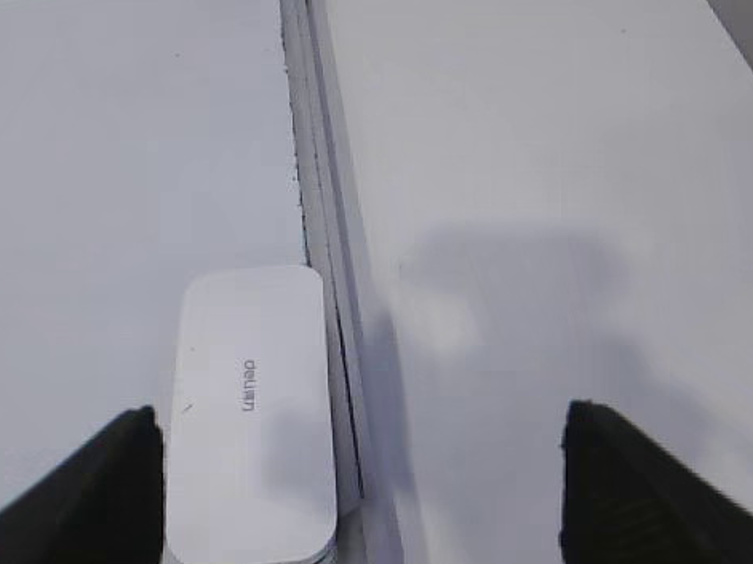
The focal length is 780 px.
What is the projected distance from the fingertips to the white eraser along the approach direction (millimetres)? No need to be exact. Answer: The fingertips would draw even with the white eraser after a forward move of 152 mm.
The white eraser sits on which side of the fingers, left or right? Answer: To grasp the white eraser, the jaws have to slide left.
